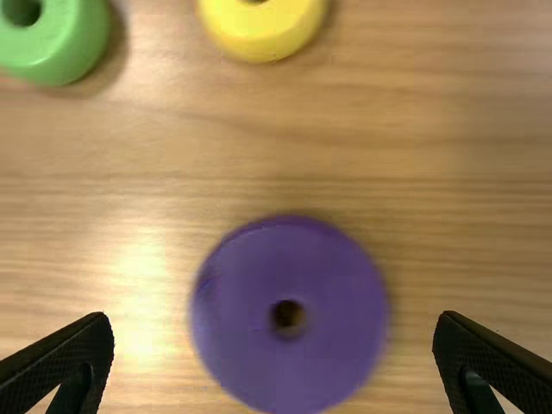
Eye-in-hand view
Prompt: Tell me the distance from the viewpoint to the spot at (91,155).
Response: It's 15.0 centimeters away.

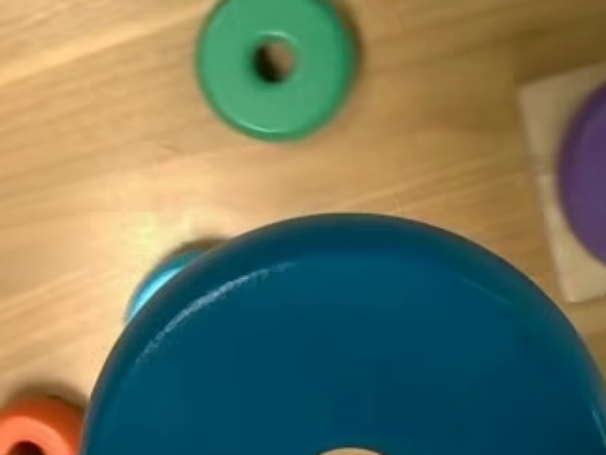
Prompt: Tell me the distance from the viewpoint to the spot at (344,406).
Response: It's 8.2 centimeters away.

